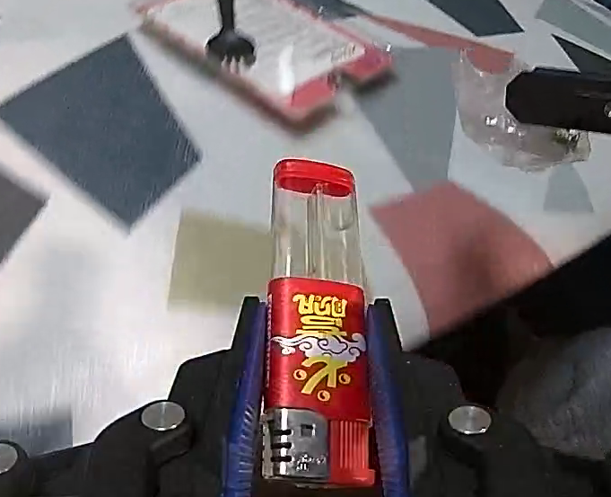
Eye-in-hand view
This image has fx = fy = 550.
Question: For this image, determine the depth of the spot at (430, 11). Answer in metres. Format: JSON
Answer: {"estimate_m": 0.415}

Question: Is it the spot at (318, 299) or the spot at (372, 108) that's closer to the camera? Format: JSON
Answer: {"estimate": "spot at (318, 299)"}

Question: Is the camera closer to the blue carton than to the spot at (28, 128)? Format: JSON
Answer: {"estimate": null}

